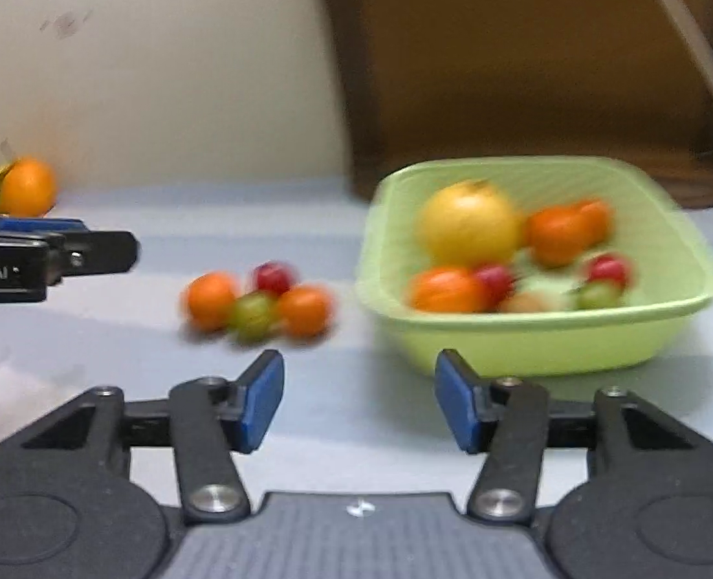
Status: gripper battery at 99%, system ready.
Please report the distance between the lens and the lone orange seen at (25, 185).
17.8 in from the camera.

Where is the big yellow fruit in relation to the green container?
The big yellow fruit is inside the green container.

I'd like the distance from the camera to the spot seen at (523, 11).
Looks like 11.4 in.

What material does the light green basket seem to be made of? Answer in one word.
Plastic

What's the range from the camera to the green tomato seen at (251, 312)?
The green tomato seen at (251, 312) sits about 10.2 in away.

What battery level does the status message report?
99%

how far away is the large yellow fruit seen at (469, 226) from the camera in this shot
I'd estimate 9.9 in.

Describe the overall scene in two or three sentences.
A gripper with blue-padded fingers is held over a pale surface with several small round fruits on it. To the right is a light green basket holding more fruit in yellow, orange, red and green. Behind them are a pale wall and something dark brown.

